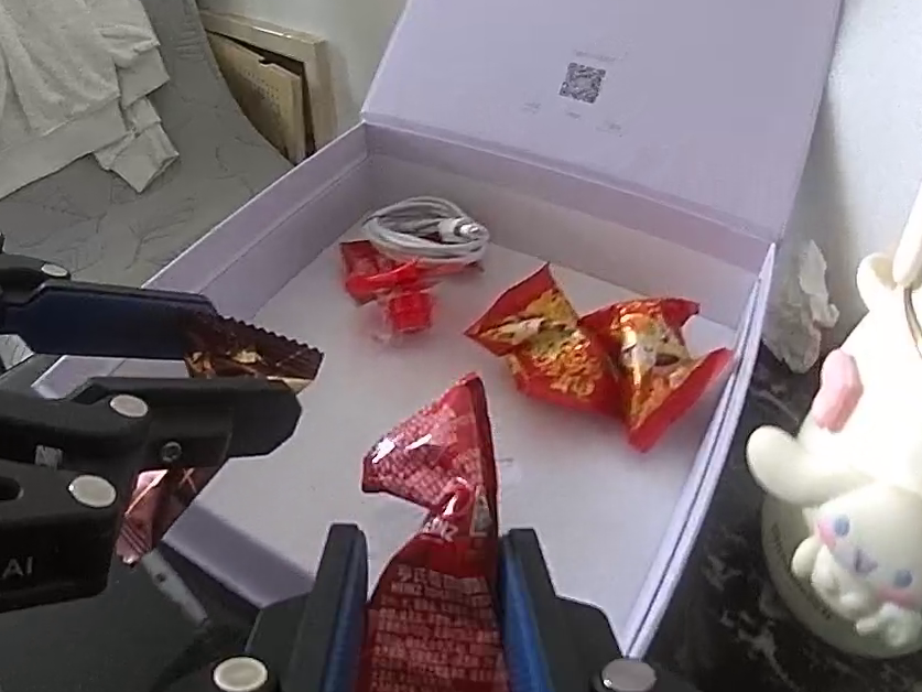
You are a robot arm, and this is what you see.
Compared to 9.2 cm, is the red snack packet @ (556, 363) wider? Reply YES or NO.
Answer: NO
